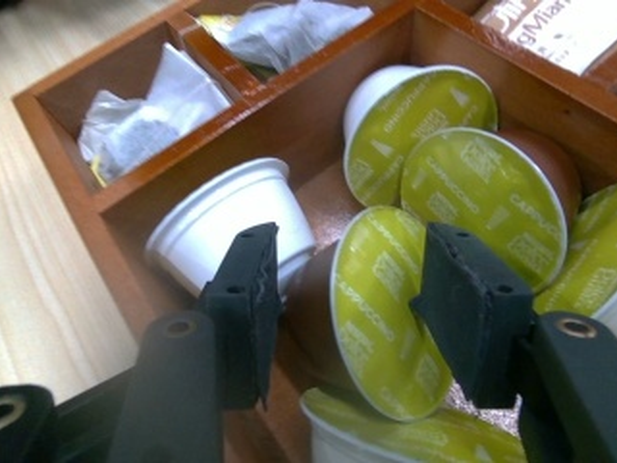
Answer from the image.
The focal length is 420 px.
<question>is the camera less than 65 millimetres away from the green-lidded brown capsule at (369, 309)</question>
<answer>no</answer>
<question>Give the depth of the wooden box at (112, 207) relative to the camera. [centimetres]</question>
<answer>roughly 11.8 centimetres</answer>
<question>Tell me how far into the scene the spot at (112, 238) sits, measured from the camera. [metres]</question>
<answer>roughly 0.112 metres</answer>
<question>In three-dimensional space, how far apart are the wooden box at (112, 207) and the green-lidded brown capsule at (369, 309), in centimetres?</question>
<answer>roughly 7.6 centimetres</answer>
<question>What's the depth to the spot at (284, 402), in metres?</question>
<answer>roughly 0.130 metres</answer>
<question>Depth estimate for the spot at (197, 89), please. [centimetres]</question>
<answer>roughly 14.3 centimetres</answer>
